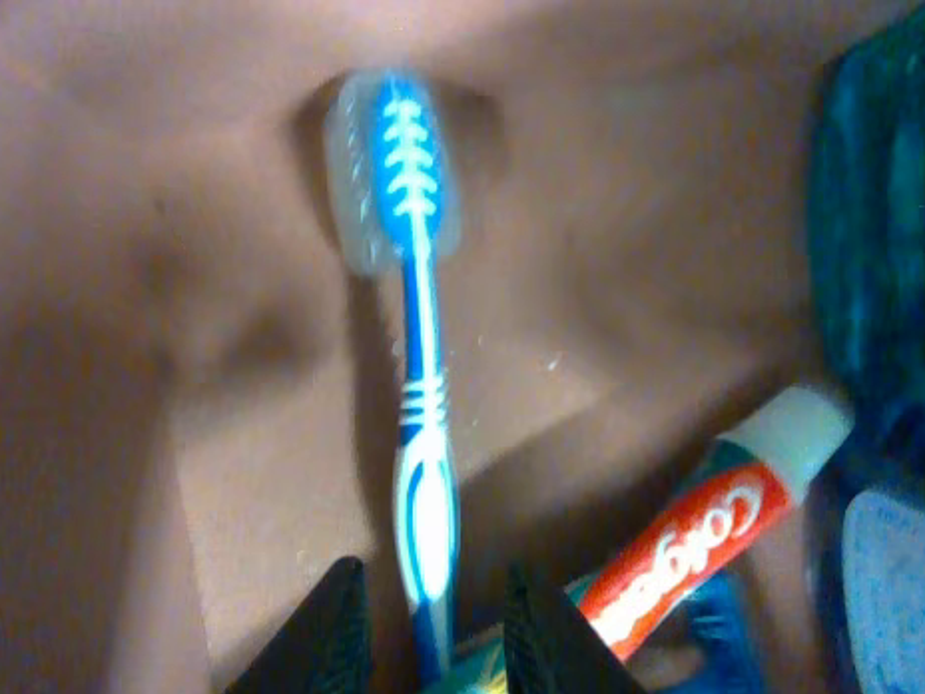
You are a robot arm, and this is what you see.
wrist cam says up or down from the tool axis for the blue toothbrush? up
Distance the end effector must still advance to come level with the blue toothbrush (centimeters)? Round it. 5 centimeters
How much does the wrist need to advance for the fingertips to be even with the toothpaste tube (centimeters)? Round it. 4 centimeters
